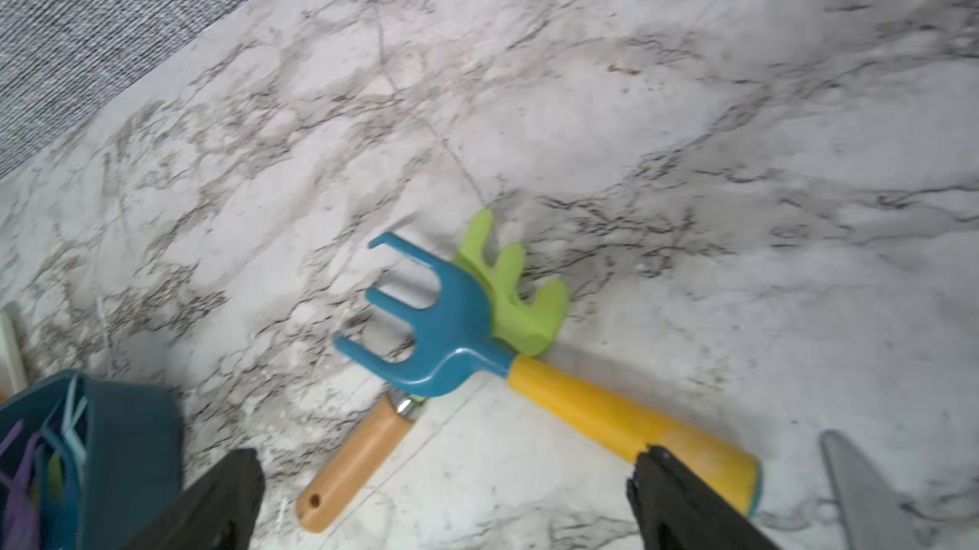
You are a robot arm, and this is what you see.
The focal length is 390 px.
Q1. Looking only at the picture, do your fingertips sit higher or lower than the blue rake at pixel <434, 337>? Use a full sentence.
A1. In the picture, the fingertips appear lower than the blue rake at pixel <434, 337>.

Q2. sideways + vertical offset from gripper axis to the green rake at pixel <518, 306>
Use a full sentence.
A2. Aligning the claw with the green rake at pixel <518, 306> in the end effector's frame takes 38 millimeters right and 34 millimeters down.

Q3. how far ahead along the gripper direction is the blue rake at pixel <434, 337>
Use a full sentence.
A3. In the gripper's forward direction, the gap from the tips to the blue rake at pixel <434, 337> measures 109 millimeters.

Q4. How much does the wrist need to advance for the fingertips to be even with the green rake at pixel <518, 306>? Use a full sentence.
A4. Measured along the approach axis, the fingertips are short of the green rake at pixel <518, 306> by 118 millimeters.

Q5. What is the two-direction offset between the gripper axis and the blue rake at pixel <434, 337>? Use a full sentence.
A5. The in-plane displacement from the gripper axis to the blue rake at pixel <434, 337> amounts to 8 millimeters left and 47 millimeters down.

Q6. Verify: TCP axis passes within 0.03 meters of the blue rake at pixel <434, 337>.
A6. No

